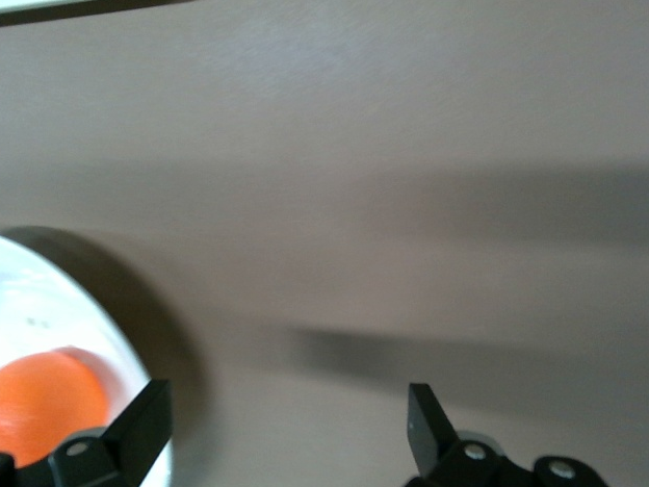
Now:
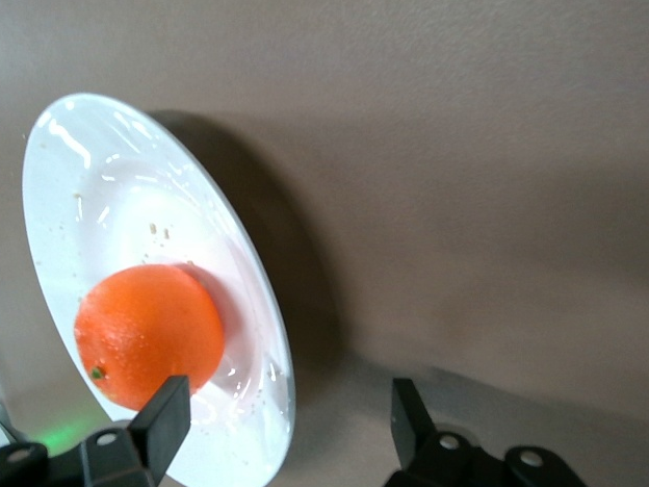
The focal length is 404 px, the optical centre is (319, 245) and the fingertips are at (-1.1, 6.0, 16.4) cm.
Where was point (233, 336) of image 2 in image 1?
[115, 400]
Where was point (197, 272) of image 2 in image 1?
[77, 352]
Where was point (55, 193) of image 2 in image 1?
out of view
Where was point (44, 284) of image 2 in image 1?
out of view
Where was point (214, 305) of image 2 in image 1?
[96, 377]
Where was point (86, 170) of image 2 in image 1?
out of view
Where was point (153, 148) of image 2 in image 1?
[17, 259]
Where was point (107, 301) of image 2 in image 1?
out of view
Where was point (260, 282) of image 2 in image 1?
[131, 359]
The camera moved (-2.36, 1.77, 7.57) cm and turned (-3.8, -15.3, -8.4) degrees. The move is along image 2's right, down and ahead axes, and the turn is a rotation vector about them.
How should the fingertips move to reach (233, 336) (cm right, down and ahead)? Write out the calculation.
Same point in image 1: (115, 400)
Lens distortion: small, but the parallax is too slight for a reliable depth
Depth by eye ≈ 20.0 cm
Right of the camera = (x − centre x) × depth / focal length = (233 − 319) × 20.0 / 404 = -4.3 cm
Down from the camera = (y − centre y) × depth / focal length = (336 − 245) × 20.0 / 404 = 4.5 cm
Offset = (right, down, depth) − fingertips = (-4.3, 4.5, 20.0) − (-1.1, 6.0, 16.4) = (-3.2, -1.5, 3.6) cm
Is that point where the fingertips would close? no
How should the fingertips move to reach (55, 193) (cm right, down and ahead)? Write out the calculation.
Same point in image 1: out of view, so can't triangulate
Depth by eye ≈ 23.1 cm
Right of the camera ≈ -15.3 cm
Down from the camera ≈ -3.0 cm
Offset = (right, down, depth) − fingertips = (-15.3, -3.0, 23.1) − (-1.1, 6.0, 16.4) = (-14.2, -9.0, 6.7) cm
Is that point where the fingertips would close? no
